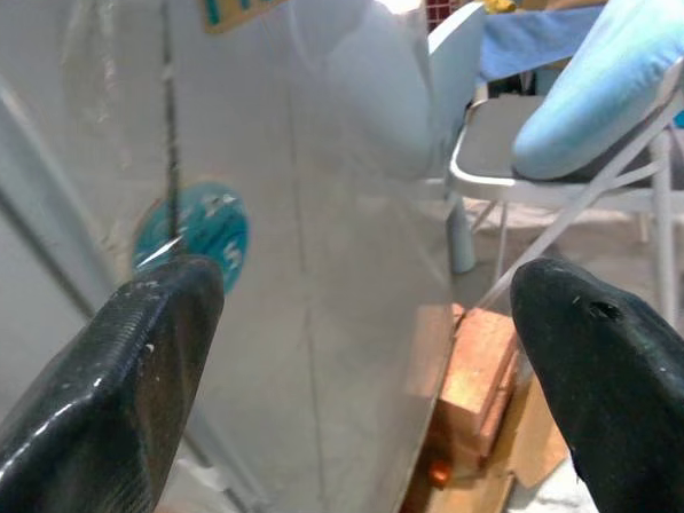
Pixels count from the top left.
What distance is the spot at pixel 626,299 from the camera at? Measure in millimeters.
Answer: 74 millimeters from the camera.
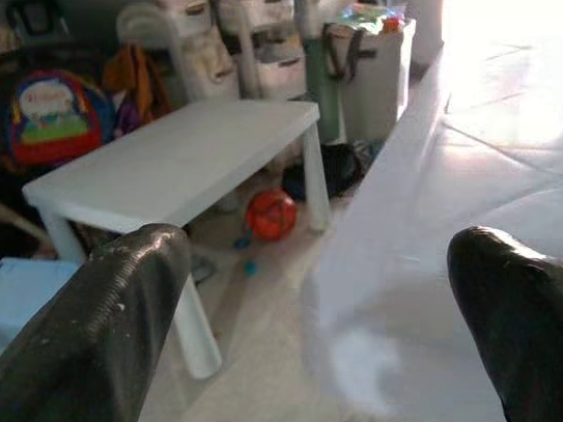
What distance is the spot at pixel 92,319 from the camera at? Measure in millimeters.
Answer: 62 millimeters from the camera.
